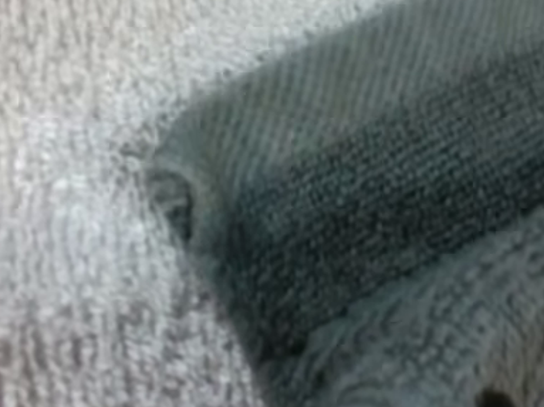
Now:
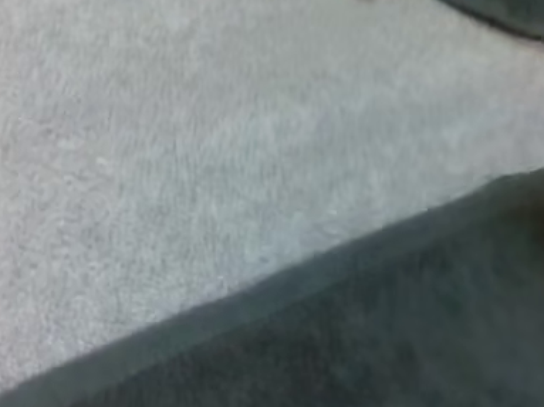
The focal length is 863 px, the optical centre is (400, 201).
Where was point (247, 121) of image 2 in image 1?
out of view
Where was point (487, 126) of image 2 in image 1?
out of view
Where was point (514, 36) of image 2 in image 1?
out of view
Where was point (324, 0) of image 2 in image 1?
out of view
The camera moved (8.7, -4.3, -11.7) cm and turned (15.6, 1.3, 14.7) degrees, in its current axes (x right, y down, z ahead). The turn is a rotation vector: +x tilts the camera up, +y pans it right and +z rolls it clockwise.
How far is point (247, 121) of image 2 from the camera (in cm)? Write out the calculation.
Same point in image 1: out of view, so can't triangulate
Estimated depth: about 33.6 cm
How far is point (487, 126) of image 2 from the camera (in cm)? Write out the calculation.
Same point in image 1: out of view, so can't triangulate
Estimated depth: about 40.2 cm
